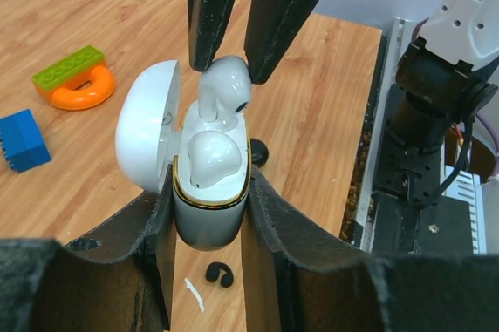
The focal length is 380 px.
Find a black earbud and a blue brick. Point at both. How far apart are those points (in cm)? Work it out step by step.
Black earbud: pixel (212, 272), depth: about 34.7 cm
Blue brick: pixel (22, 140), depth: about 41.3 cm
Difference across the image: about 24.1 cm
Depth difference = 41.3 - 34.7 = 6.6 cm
Total distance = sqrt(difference across the image^2 + depth difference^2) = sqrt(24.1^2 + 6.6^2) = 25.0 cm
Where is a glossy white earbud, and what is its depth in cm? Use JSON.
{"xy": [228, 88], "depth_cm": 11.7}
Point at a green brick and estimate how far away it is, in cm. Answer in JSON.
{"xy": [67, 68], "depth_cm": 50.2}
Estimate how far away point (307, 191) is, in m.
0.422
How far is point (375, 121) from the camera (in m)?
0.505
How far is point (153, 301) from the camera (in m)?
0.063
